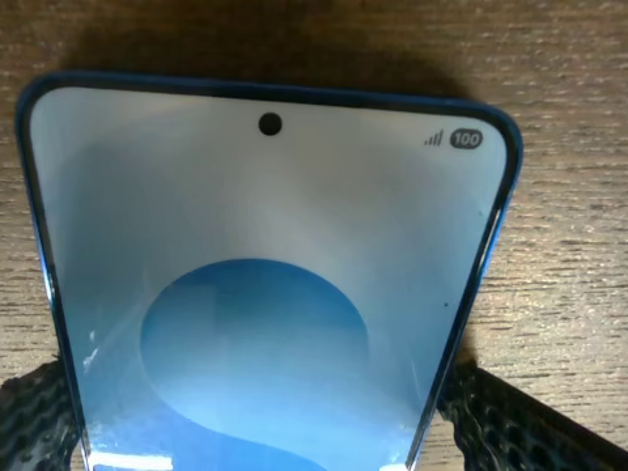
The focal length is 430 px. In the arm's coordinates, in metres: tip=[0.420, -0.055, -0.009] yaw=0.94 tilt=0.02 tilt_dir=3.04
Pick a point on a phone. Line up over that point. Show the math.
Phone: at (267, 216)
Where the gripper would land: (271, 386)
Error right in the image ≈ -0.001 m
Error up in the image ≈ 0.047 m
Image right, in the arm's axes = (cos(yaw), sin(yaw)) = (cos(0.94), sin(0.94)) = (0.590, 0.808)
Image up, in the arm's axes = (-sin(yaw), cos(yaw)) = (-0.808, 0.590)
Move = error right * image right + error up * image up = -0.001 * (0.590, 0.808) + 0.047 * (-0.808, 0.590) = (-0.039, 0.027) m
Target = tip + move = (0.420, -0.055) + (-0.039, 0.027) = (0.381, -0.028) m
Length of the move = sqrt((-0.039)^2 + 0.027^2) = 0.047 m
Lined up before moving (within 0.02 m)? 0.047 >= 0.02, so no
